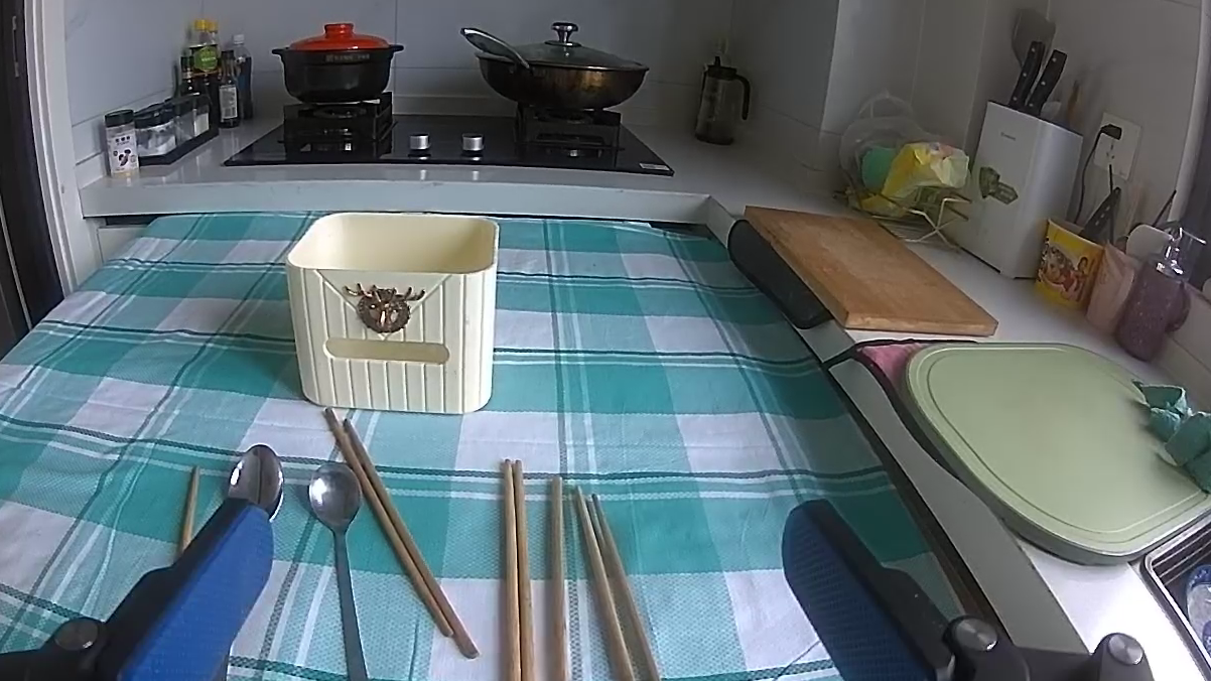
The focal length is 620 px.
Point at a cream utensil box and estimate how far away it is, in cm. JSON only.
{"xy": [393, 296], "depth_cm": 44.5}
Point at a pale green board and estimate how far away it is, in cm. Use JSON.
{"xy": [1042, 428], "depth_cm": 37.4}
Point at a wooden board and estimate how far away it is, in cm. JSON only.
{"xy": [851, 264], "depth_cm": 64.2}
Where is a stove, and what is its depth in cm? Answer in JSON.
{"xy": [320, 132], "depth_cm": 106.7}
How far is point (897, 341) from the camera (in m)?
0.507
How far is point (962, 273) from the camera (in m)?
0.721
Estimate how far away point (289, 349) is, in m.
0.570
